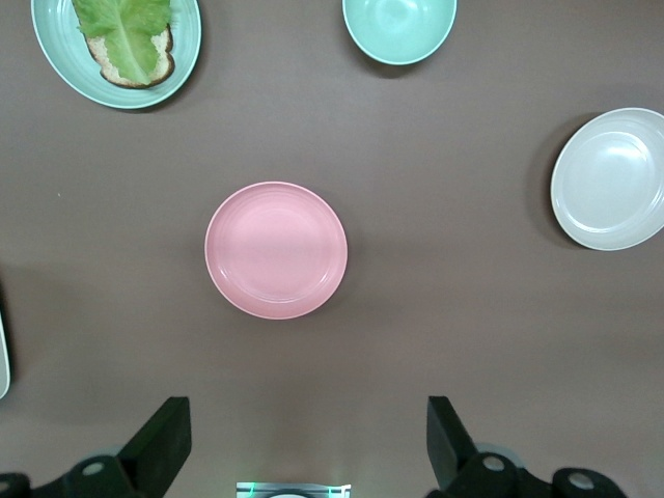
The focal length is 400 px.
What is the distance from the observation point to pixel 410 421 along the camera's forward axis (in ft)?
2.152

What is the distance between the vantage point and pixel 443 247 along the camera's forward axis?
1.938 feet

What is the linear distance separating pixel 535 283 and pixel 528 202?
0.412ft

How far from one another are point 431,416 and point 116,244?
21.93 inches

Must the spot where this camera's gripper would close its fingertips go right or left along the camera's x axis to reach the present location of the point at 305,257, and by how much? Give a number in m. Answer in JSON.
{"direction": "left", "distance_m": 0.033}

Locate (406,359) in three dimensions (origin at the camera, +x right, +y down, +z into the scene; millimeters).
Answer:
(111, 166, 630)

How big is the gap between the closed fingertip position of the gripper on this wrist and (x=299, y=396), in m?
0.504

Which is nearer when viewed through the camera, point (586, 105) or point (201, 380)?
point (586, 105)

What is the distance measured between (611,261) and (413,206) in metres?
0.319

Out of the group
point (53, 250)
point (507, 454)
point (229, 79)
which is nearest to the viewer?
point (229, 79)

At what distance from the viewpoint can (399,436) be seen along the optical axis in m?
0.661

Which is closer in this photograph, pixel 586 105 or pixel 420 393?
pixel 586 105

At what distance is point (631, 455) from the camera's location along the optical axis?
2.255 ft

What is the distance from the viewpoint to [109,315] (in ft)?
1.956

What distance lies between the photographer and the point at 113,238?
570 mm

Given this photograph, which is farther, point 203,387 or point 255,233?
point 203,387

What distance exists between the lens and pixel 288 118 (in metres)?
0.542

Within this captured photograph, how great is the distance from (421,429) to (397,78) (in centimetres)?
54.1

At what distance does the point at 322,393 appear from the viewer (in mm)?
638

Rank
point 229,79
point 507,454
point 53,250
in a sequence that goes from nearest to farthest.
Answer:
point 229,79 → point 53,250 → point 507,454

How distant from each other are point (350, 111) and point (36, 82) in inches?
16.16

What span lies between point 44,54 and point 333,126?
15.03 inches

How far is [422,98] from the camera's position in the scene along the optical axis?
0.542 m

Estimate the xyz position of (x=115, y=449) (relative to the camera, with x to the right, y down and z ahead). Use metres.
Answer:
(-0.356, 0.318, 0.646)

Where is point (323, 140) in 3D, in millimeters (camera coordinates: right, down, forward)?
(-17, -155, 551)

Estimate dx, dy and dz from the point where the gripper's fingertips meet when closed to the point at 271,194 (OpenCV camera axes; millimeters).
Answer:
(-78, -144, 395)

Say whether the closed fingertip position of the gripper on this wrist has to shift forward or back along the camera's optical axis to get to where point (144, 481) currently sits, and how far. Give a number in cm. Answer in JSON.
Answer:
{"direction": "back", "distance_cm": 4.9}
